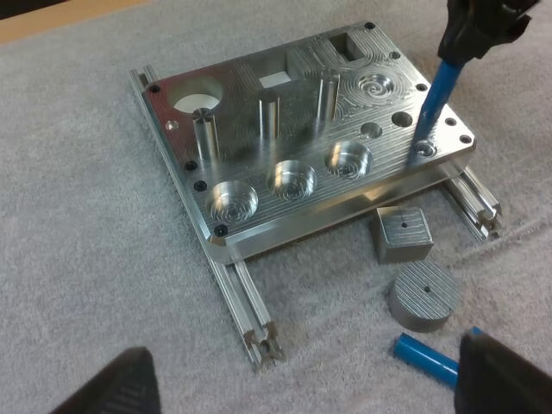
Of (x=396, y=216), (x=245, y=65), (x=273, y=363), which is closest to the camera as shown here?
(x=273, y=363)

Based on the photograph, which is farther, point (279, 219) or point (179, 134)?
point (179, 134)

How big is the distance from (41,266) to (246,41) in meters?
0.313

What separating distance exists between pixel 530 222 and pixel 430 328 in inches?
5.69

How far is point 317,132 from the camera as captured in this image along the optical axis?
0.432 meters

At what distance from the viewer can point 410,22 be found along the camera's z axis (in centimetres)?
59.6

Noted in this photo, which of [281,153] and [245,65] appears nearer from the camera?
[281,153]

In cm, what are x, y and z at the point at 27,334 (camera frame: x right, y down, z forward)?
(-19.2, 8.7, 39.1)

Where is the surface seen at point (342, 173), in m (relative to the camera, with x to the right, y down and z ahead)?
(0.044, -0.034, 0.412)

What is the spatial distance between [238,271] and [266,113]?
0.123m

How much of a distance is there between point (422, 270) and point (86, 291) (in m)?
0.258

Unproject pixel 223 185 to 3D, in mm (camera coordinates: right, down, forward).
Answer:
(-48, -24, 399)

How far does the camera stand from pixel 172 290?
0.411 meters

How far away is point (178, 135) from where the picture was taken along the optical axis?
0.426 meters

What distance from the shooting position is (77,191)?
1.506ft

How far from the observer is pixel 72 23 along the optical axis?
57.7cm

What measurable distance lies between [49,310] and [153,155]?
162mm

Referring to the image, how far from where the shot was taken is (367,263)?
1.409 feet

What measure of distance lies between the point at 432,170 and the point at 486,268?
0.092 meters

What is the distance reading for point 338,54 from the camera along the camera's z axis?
48.7cm

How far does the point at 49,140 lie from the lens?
0.489 meters

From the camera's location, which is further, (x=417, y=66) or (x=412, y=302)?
(x=417, y=66)

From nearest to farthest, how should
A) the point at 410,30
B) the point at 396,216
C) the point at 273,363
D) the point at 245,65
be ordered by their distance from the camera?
the point at 273,363 → the point at 396,216 → the point at 245,65 → the point at 410,30
